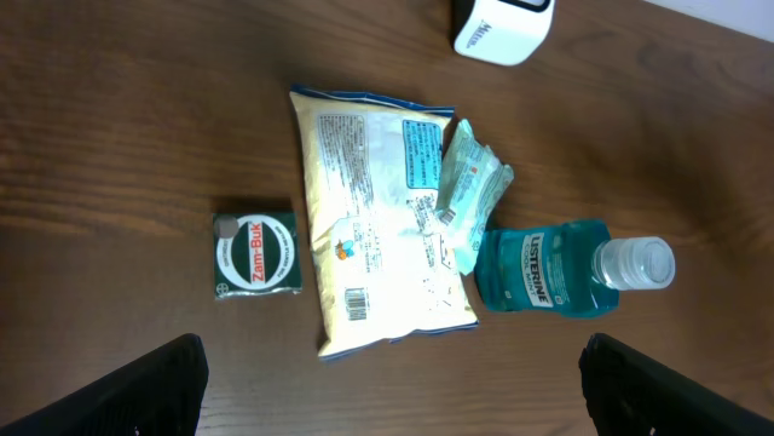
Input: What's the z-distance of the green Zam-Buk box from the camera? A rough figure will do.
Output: 29 centimeters
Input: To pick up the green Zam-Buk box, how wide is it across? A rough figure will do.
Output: 6 centimeters
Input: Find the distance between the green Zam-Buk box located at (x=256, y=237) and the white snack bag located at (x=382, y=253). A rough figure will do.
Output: 10 centimeters
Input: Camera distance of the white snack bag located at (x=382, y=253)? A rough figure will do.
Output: 31 centimeters
